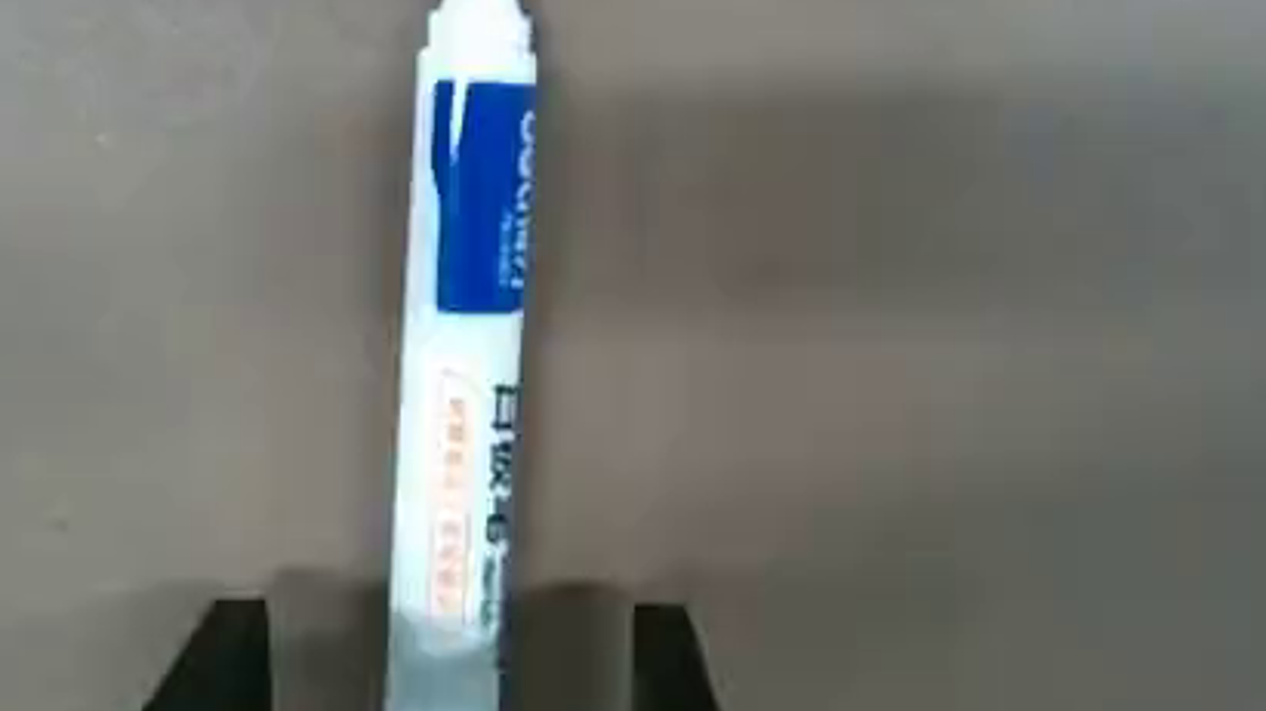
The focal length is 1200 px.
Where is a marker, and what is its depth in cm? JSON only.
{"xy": [472, 69], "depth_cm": 14.2}
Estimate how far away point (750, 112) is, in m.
0.154
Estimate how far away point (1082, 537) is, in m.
0.160
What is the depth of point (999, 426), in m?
0.159
